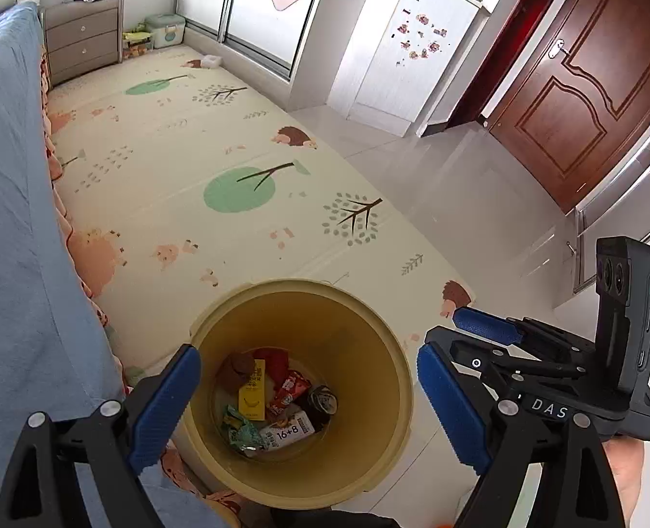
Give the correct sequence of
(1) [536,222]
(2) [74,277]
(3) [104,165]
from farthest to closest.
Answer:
1. (1) [536,222]
2. (3) [104,165]
3. (2) [74,277]

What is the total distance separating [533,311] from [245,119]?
1327mm

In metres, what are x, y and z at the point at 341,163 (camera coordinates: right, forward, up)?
(0.060, 0.985, 0.345)

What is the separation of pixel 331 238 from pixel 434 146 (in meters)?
0.935

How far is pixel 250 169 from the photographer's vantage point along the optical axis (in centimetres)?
83.5

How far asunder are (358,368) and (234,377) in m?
0.226

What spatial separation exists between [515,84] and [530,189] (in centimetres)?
77.5

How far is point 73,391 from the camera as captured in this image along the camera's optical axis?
15.6cm

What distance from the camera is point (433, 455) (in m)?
0.569

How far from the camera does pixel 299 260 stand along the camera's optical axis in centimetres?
72.9

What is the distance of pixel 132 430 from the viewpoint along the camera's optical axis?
0.188 ft

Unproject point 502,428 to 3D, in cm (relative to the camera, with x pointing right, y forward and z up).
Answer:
(5.0, 6.3, -4.5)

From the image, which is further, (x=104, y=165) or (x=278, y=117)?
(x=278, y=117)

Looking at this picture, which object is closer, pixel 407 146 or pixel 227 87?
pixel 227 87

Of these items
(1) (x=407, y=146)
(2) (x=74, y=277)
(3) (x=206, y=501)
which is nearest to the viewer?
(3) (x=206, y=501)

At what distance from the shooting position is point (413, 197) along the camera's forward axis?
3.431 ft

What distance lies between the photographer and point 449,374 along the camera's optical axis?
9.0cm

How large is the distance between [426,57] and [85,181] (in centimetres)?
124.7

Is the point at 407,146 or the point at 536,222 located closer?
the point at 407,146

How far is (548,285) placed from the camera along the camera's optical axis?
1.106 metres

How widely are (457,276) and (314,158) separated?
0.607 metres

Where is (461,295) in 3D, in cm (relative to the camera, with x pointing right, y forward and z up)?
(42.6, 85.7, -9.8)

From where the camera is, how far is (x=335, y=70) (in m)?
1.062
